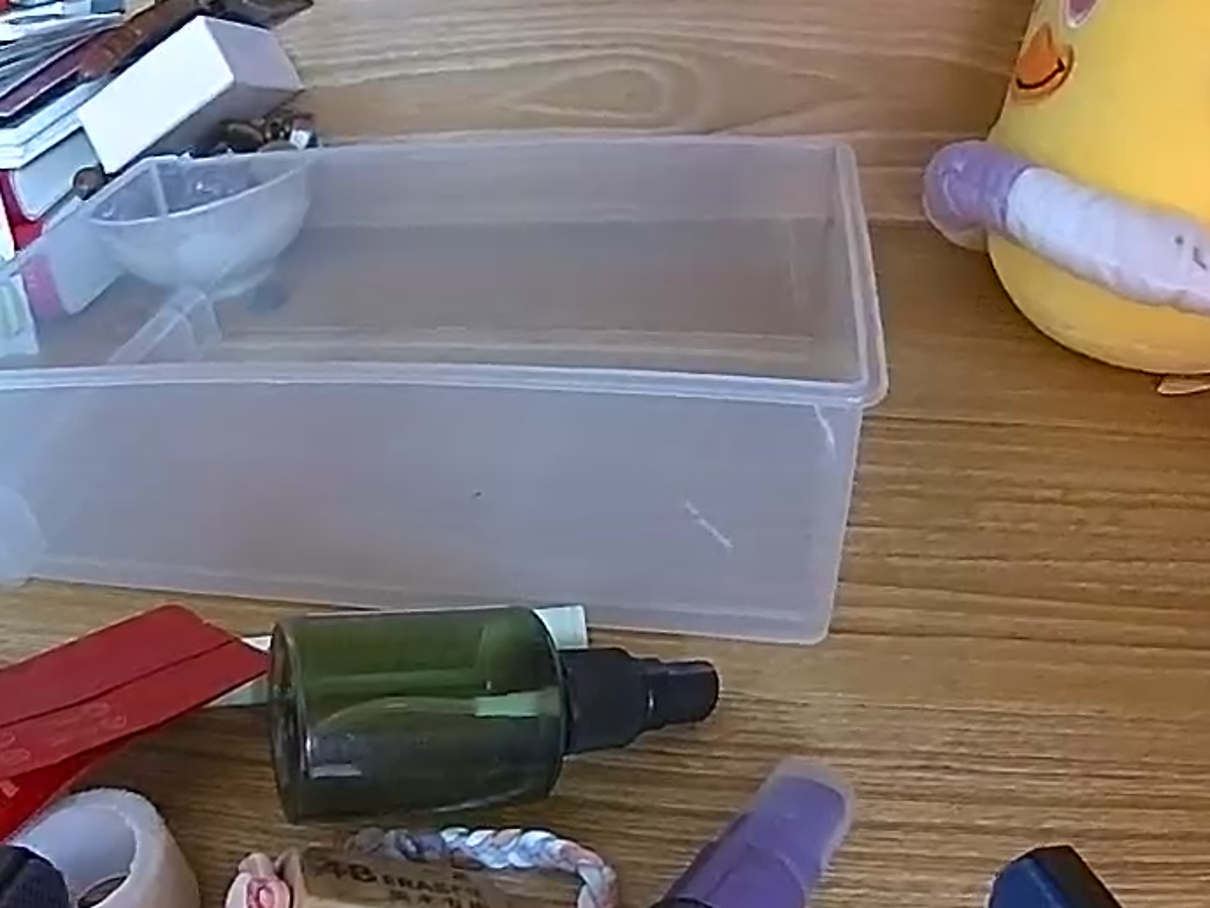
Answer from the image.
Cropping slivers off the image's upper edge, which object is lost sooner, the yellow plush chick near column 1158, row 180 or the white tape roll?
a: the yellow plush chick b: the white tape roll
a
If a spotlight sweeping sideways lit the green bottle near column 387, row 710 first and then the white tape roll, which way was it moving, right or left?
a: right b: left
b
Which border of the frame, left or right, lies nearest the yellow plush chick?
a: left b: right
b
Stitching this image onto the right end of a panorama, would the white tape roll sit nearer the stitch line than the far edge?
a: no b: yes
b
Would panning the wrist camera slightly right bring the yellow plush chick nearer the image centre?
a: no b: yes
b
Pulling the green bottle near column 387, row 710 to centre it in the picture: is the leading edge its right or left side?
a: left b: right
b
